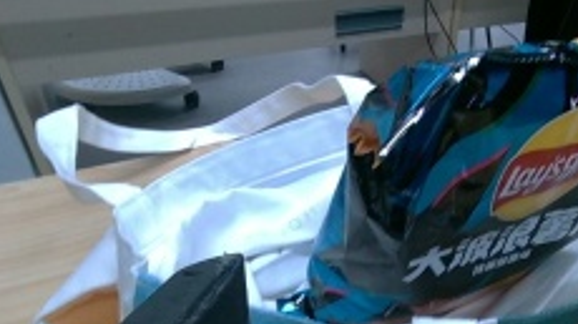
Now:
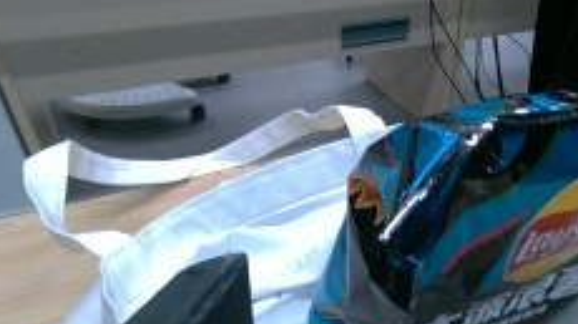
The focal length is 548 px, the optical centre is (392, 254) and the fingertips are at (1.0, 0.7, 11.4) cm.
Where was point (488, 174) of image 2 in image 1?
[475, 108]
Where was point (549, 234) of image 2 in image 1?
[531, 171]
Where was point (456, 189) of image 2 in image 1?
[446, 122]
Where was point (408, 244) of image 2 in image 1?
[403, 180]
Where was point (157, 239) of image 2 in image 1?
[164, 194]
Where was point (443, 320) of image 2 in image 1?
[435, 254]
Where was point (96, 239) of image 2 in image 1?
[109, 190]
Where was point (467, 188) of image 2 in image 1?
[456, 120]
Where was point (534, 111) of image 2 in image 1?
[517, 52]
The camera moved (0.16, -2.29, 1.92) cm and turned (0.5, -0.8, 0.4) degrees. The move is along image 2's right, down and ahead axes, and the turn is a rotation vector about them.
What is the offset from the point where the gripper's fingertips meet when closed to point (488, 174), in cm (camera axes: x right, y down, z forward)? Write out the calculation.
Match in image 1: (475, 108)
Lens distortion: small
With the camera's turn undone = (475, 108) rotated by (-0.5, 0.8, -0.4) degrees = (482, 112)
Parallax in y = 112 - 174 = -62 px
Pixels from centre = 112 - 254 = -142 px
Depth = (focal length * move down - pixels from centre * move ahead) / parallax = (548 * (-2.29) - (-142) * 1.92) / (-62) = (-1254.92 - (-272.64)) / (-62) = -982.28 / (-62) = 15.8 cm
Right of the camera = (x - centre x) * depth / focal length = (488 - 392) * 15.8 / 548 = 2.8 cm
Down from the camera = (y - centre y) * depth / focal length = (174 - 254) * 15.8 / 548 = -2.3 cm
Offset = (right, down, depth) - fingertips = (2.8, -2.3, 15.8) - (1.0, 0.7, 11.4) = (1.8, -3.0, 4.4) cm
Would the fingertips close on that exact spot? no
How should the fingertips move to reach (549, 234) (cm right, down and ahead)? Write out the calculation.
Match in image 1: (531, 171)
Lens distortion: small
With the camera's turn undone = (531, 171) rotated by (-0.5, 0.8, -0.4) degrees = (538, 175)
Parallax in y = 175 - 234 = -59 px
Pixels from centre = 175 - 254 = -79 px
Depth = (focal length * move down - pixels from centre * move ahead) / parallax = (548 * (-2.29) - (-79) * 1.92) / (-59) = (-1254.92 - (-151.68)) / (-59) = -1103.24 / (-59) = 18.7 cm
Right of the camera = (x - centre x) * depth / focal length = (549 - 392) * 18.7 / 548 = 5.4 cm
Down from the camera = (y - centre y) * depth / focal length = (234 - 254) * 18.7 / 548 = -0.7 cm
Offset = (right, down, depth) - fingertips = (5.4, -0.7, 18.7) - (1.0, 0.7, 11.4) = (4.4, -1.4, 7.3) cm
Would the fingertips close on that exact spot? no
